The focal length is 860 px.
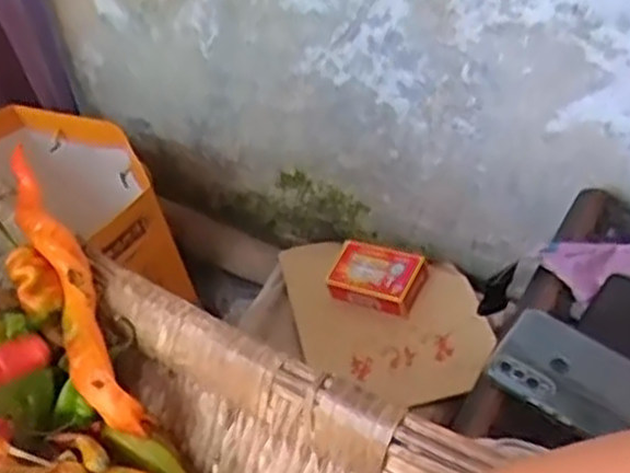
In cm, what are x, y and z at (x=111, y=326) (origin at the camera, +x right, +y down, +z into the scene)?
(-13.1, 5.8, 55.1)

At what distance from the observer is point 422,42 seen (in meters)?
0.810

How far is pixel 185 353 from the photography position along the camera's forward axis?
51.8 cm

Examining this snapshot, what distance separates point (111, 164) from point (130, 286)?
472 mm

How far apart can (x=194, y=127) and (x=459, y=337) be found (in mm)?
402

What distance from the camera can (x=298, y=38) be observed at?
869mm

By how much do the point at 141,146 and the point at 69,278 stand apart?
0.564m

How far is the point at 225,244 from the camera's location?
1.059 meters

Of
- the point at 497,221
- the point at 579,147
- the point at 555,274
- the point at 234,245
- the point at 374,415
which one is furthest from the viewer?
the point at 234,245

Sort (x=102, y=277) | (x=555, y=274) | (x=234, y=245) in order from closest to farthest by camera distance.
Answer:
(x=102, y=277) → (x=555, y=274) → (x=234, y=245)

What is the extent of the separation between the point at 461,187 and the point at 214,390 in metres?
0.474

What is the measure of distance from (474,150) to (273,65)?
229mm

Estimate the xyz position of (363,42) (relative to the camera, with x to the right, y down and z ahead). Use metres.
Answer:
(0.048, -0.190, 0.835)

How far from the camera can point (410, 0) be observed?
2.579 feet

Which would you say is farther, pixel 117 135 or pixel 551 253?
pixel 117 135

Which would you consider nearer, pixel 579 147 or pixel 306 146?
pixel 579 147

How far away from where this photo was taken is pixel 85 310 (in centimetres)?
53.5

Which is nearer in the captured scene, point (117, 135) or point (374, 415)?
point (374, 415)

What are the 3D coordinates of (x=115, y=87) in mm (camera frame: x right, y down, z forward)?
(-240, -179, 1029)

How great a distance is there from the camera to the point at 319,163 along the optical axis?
0.979 m

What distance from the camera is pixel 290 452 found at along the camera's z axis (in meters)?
0.484

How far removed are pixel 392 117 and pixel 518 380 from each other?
34.4 cm

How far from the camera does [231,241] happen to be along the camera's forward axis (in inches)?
41.48
